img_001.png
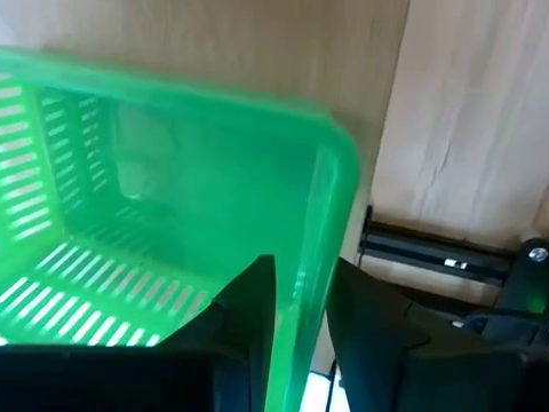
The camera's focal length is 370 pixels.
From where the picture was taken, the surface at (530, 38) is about 20.8cm away.
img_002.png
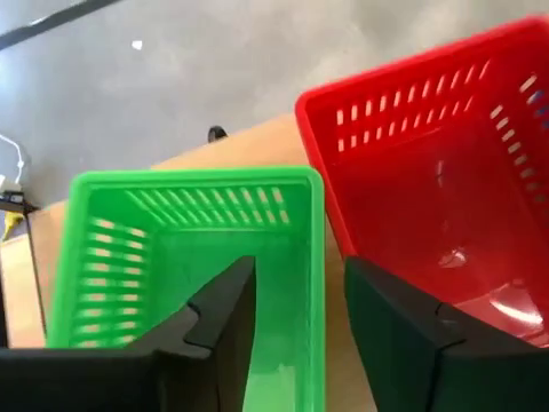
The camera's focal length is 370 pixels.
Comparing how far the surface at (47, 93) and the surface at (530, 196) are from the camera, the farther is the surface at (47, 93).
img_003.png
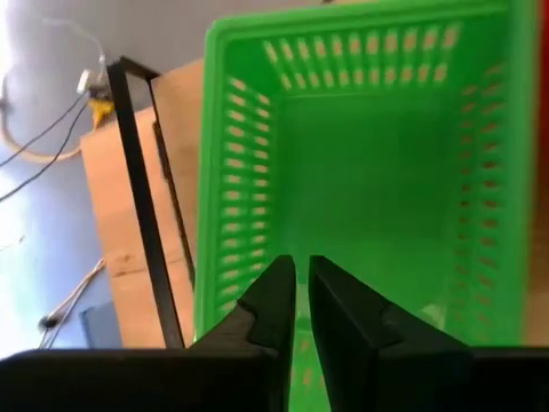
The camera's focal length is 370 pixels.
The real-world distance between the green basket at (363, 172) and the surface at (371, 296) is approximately 12.9cm.
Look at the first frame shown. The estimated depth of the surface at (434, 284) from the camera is 29.4cm.
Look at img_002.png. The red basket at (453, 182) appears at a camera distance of 20.8cm.
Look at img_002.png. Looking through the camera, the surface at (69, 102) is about 148.1cm away.
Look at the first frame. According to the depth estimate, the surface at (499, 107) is 22.8cm from the camera.
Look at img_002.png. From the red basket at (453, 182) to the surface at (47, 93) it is 172.3cm.
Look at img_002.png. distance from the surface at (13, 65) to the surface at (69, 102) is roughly 36.3cm
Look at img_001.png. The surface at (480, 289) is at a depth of 27.8cm.
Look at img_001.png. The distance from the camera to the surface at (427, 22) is 22.1cm.
